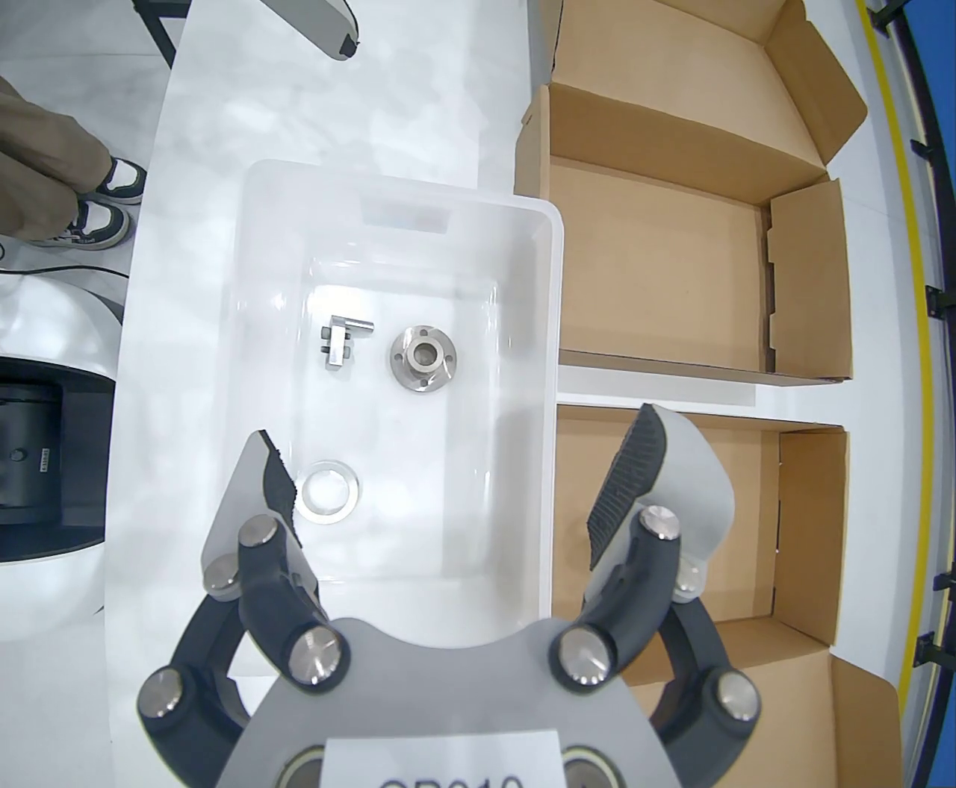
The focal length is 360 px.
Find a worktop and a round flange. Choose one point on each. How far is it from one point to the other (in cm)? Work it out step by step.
Worktop: at (420, 110), depth ~ 32.2 cm
Round flange: at (423, 359), depth ~ 30.4 cm
Gap across the image ~ 23.7 cm
Depth gap = 32.2 - 30.4 = 1.8 cm
Straight-line distance = sqrt(gap across the image**2 + depth gap**2) = sqrt(23.7**2 + 1.8**2) = 23.8 cm
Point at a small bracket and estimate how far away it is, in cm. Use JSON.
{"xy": [344, 336], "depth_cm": 28.8}
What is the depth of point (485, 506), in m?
0.309
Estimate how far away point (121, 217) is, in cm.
76.8
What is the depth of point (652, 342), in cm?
34.6
